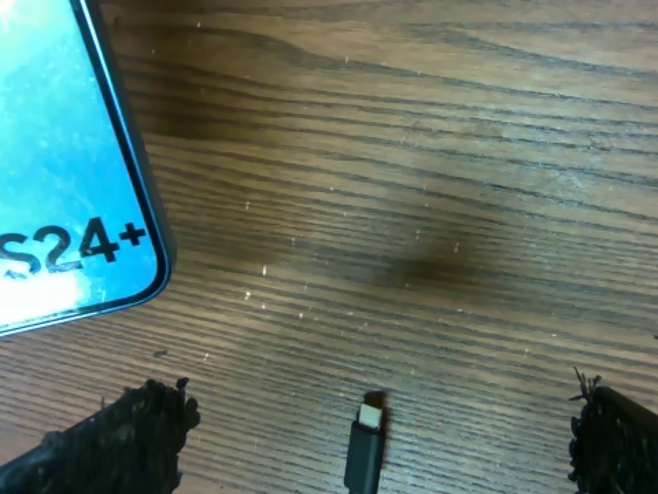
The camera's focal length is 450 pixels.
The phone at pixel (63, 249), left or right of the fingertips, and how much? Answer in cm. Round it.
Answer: Roughly 6 cm left for the phone at pixel (63, 249).
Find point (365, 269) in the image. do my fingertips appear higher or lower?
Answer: The fingertips are lower in the image.
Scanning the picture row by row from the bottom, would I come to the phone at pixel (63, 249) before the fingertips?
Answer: No.
